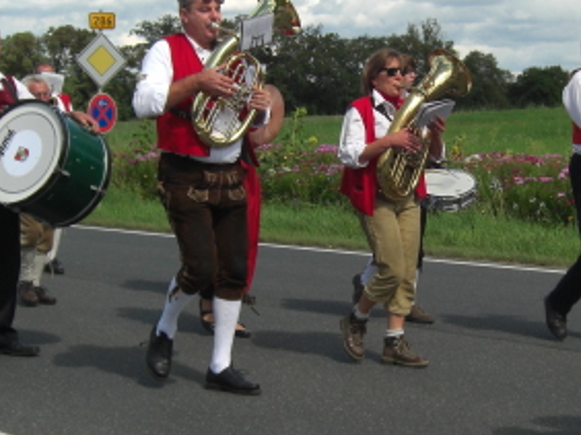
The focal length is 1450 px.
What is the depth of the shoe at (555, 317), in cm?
810.0
